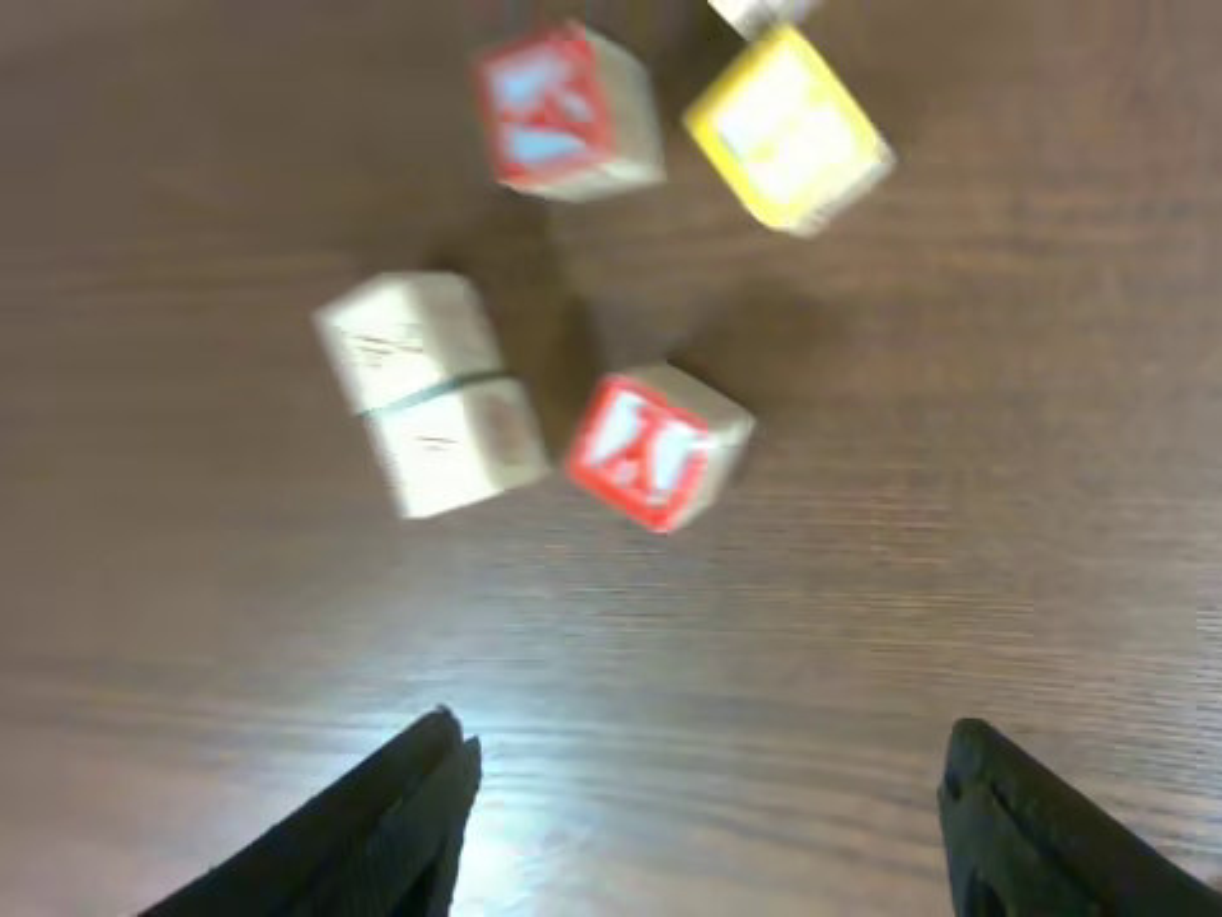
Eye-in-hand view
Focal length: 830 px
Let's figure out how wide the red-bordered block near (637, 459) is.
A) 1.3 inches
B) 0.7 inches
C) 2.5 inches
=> A
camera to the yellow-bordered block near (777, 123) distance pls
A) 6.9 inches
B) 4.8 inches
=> A
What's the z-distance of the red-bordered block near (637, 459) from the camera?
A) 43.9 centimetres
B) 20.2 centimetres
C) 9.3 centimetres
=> B
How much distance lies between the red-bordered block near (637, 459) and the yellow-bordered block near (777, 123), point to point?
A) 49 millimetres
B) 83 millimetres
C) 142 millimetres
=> B
